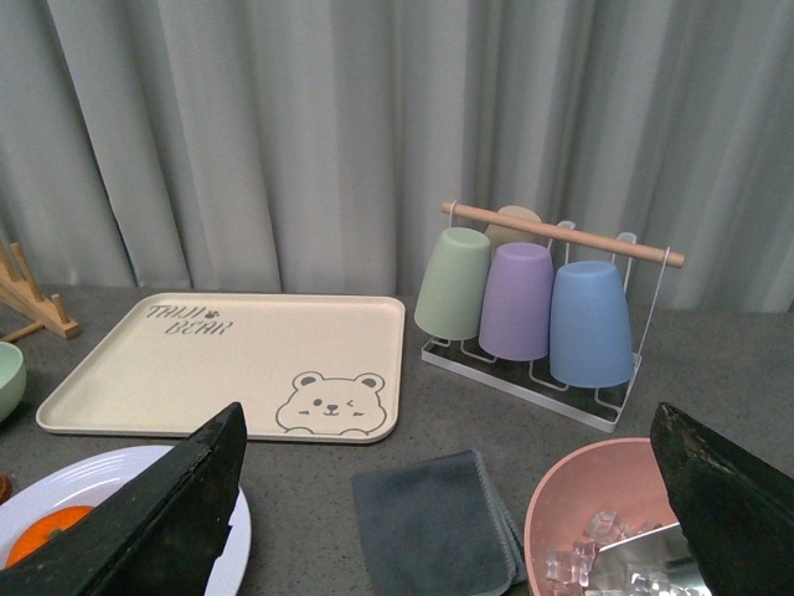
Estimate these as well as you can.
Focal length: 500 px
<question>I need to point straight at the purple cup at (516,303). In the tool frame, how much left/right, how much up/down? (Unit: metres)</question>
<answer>0.107 right and 0.172 down</answer>
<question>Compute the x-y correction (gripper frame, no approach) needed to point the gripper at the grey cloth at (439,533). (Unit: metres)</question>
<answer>0.025 right and 0.286 down</answer>
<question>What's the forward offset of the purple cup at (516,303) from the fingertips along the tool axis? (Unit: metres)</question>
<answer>0.343</answer>
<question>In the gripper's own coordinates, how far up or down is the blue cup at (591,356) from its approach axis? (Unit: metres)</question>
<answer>0.200 down</answer>
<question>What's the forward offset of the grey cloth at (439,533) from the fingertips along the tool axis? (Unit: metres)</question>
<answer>0.174</answer>
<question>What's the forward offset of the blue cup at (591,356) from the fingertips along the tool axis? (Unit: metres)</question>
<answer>0.294</answer>
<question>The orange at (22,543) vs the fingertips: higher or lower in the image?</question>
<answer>lower</answer>
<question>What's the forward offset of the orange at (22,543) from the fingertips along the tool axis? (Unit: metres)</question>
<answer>0.158</answer>
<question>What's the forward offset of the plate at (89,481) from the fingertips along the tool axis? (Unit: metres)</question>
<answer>0.212</answer>
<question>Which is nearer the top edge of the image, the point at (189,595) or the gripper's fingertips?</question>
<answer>the gripper's fingertips</answer>
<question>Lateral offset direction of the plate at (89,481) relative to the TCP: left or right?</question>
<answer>left</answer>
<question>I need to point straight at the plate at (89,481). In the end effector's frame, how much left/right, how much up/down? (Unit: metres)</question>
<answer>0.274 left and 0.274 down</answer>
